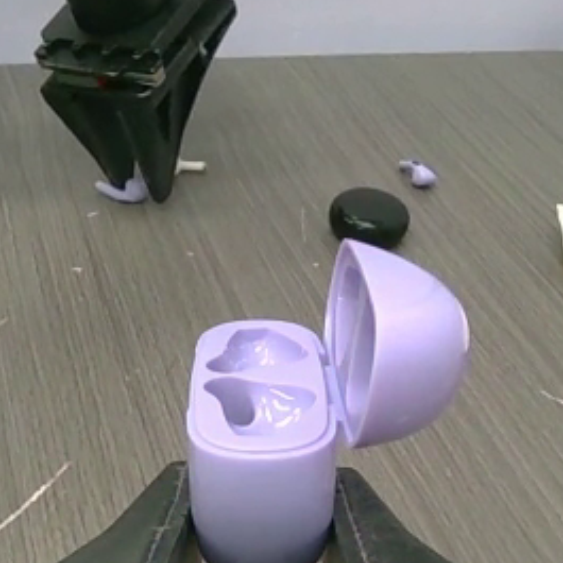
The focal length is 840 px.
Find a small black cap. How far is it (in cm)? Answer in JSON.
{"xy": [372, 215], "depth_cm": 49.8}
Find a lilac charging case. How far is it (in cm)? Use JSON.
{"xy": [273, 389], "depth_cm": 12.1}
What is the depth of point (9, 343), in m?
0.412
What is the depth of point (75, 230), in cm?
48.7
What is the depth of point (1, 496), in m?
0.343
